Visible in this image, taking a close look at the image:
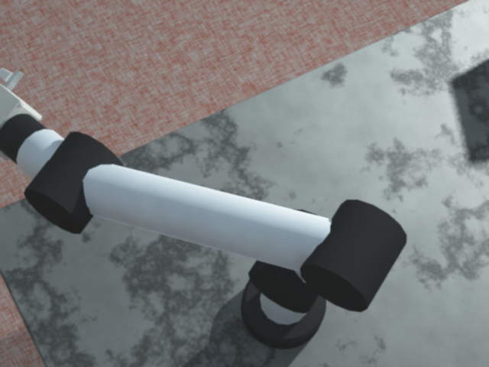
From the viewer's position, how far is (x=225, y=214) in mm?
1143

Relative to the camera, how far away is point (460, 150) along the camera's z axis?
58.33 inches

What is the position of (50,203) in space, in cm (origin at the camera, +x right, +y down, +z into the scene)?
(-20.7, 2.2, 119.7)

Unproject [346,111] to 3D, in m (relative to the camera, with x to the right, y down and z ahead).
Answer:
(0.136, -0.096, 1.493)

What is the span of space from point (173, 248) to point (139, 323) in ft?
0.345

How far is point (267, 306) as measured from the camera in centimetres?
130.3

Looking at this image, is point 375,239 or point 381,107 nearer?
point 375,239

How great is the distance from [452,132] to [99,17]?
51.11 inches

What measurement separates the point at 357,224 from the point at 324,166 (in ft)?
1.189

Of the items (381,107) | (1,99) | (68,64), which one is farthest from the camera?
(68,64)

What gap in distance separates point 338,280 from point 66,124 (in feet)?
4.878

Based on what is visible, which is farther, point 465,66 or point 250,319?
point 465,66

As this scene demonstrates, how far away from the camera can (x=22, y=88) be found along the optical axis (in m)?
2.500

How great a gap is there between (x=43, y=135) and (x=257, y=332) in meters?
0.341

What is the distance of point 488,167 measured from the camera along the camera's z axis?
58.04 inches

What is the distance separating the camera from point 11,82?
52.11 inches

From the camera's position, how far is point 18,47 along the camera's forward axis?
2543 mm

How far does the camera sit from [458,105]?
151.0cm

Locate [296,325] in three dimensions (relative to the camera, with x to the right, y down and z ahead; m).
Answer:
(0.062, 0.168, 1.327)

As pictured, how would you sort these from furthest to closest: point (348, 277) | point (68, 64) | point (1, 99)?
point (68, 64) → point (1, 99) → point (348, 277)

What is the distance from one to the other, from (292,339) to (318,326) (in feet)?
0.118

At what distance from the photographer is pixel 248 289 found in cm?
134.1
